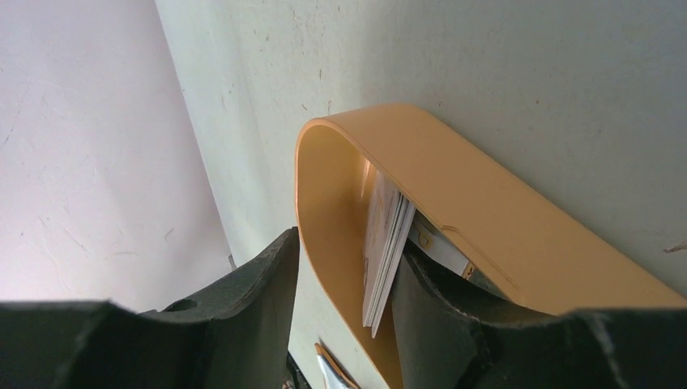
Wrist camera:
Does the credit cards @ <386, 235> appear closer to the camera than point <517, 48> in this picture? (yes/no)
no
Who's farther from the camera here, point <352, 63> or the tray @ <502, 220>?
point <352, 63>
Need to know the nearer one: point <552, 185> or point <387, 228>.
point <552, 185>
